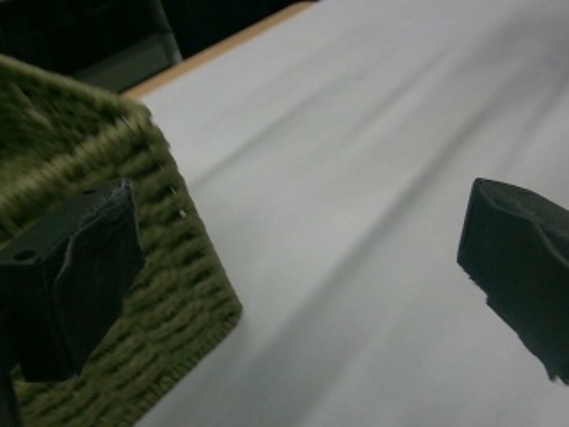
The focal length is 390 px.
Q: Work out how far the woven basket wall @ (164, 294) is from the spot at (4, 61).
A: The straight-line distance between the woven basket wall @ (164, 294) and the spot at (4, 61) is 189 mm.
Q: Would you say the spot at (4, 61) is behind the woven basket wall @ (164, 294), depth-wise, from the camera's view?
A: Yes
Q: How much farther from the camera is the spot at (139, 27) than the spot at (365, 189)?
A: Along the optical axis, the spot at (139, 27) is offset behind the spot at (365, 189) by 1471 mm.
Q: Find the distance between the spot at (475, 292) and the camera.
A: The depth of the spot at (475, 292) is 189 mm.
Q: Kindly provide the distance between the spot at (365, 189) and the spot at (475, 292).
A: As the crow flies, the spot at (365, 189) to the spot at (475, 292) is 99 mm.
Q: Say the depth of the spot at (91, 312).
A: From the viewpoint of this photo, the spot at (91, 312) is 74 mm away.
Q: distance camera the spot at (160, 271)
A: The photo places the spot at (160, 271) at a depth of 153 mm.
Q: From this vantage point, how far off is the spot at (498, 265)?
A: Along the camera's viewing axis, the spot at (498, 265) is 83 mm out.
